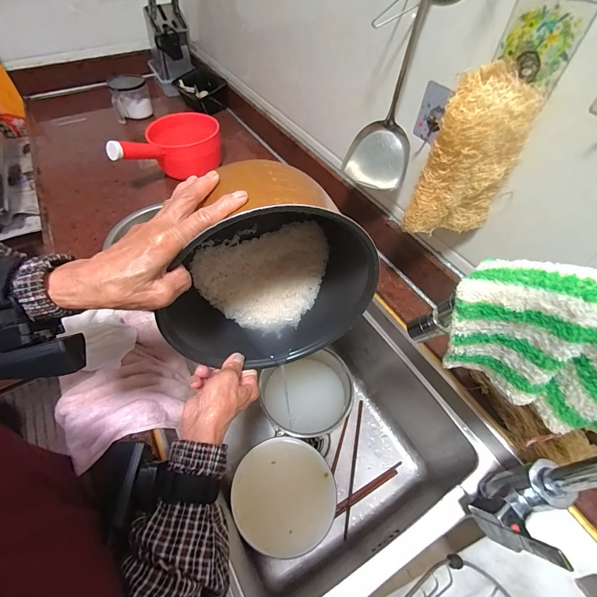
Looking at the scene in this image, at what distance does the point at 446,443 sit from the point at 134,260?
0.64 m

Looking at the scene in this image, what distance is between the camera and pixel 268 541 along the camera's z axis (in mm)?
509

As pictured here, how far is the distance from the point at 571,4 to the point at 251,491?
2.398 ft

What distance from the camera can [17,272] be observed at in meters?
0.23

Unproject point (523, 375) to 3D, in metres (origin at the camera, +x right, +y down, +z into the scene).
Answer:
(0.163, 0.056, 0.237)

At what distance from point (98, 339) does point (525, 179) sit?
62.0cm

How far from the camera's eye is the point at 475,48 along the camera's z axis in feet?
1.20

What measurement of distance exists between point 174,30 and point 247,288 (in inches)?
42.98

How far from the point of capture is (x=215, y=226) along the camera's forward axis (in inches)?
9.85

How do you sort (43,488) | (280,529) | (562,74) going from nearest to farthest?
(43,488)
(562,74)
(280,529)

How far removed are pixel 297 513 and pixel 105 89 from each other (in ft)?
5.25

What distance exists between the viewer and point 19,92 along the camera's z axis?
1.12 m

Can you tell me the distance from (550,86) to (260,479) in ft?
2.19

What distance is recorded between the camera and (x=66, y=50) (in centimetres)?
113.3

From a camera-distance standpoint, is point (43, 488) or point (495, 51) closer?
point (43, 488)

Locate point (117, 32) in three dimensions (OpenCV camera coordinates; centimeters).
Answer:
(-66.7, -97.8, 114.6)

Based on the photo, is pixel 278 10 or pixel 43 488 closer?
pixel 43 488

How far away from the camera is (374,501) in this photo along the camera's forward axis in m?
0.60

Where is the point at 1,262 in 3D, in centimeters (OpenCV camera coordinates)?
(-23.2, -2.9, 24.3)

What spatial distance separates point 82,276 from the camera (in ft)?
0.78

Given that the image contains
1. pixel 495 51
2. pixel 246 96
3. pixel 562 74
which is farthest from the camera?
pixel 246 96

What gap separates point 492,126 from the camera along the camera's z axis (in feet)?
1.05

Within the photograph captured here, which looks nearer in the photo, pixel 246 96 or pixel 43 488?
pixel 43 488
